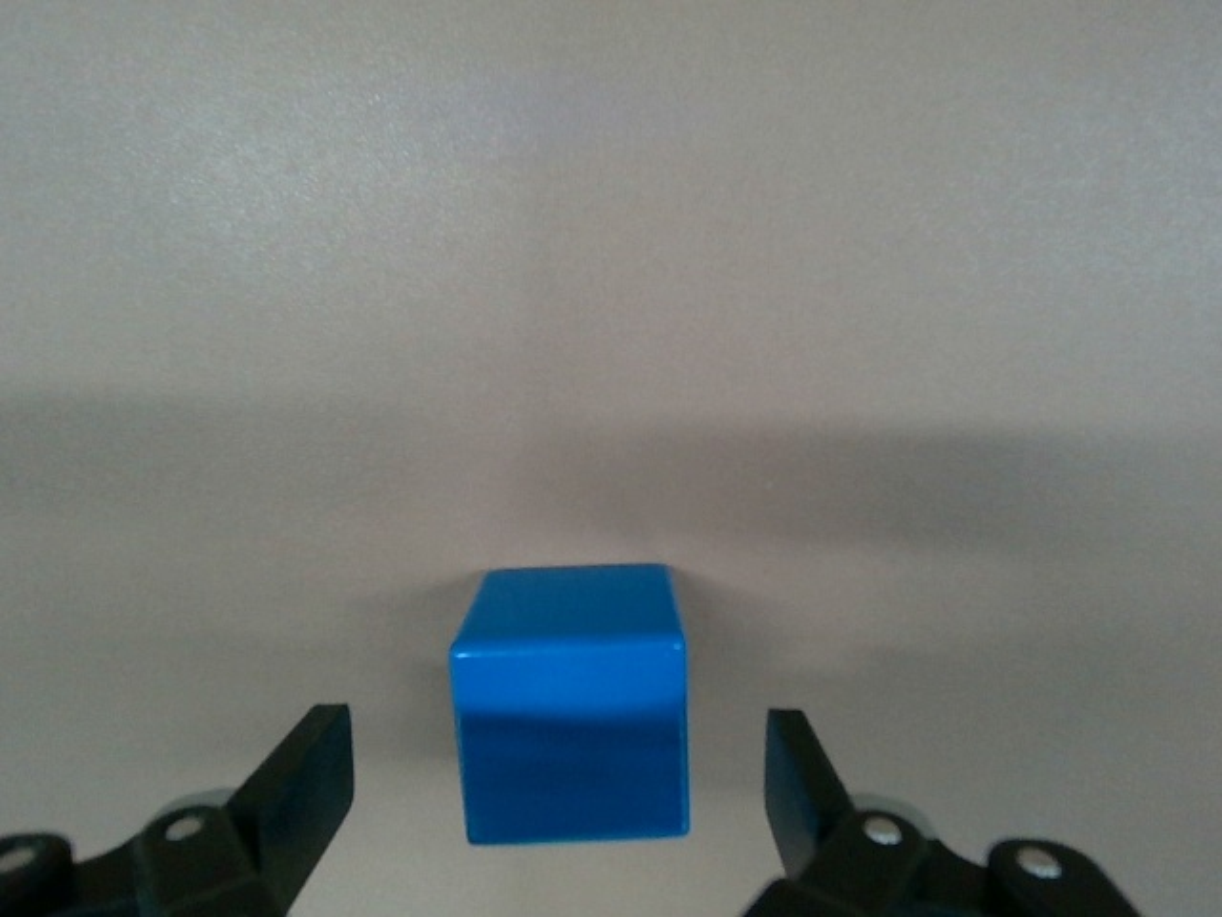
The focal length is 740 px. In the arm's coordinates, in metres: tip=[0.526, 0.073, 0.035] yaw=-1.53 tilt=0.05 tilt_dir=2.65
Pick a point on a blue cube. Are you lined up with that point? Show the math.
Blue cube: at (569, 705)
Where the gripper would land: (567, 730)
Offset right in the image ≈ 0.001 m
Offset up in the image ≈ 0.007 m
Image right, in the arm's axes = (cos(yaw), sin(yaw)) = (cos(-1.53), sin(-1.53)) = (0.041, -0.999)
Image up, in the arm's axes = (-sin(yaw), cos(yaw)) = (0.999, 0.041)
Move = offset right × image right + offset up × image up = 0.001 × (0.041, -0.999) + 0.007 × (0.999, 0.041) = (0.007, -0.001) m
Goal = tip + move = (0.526, 0.073) + (0.007, -0.001) = (0.533, 0.072) m
Distance to move = √(0.007² + (-0.001)²) = 0.007 m
Lined up (within 0.02 m)? 0.007 < 0.02, so yes
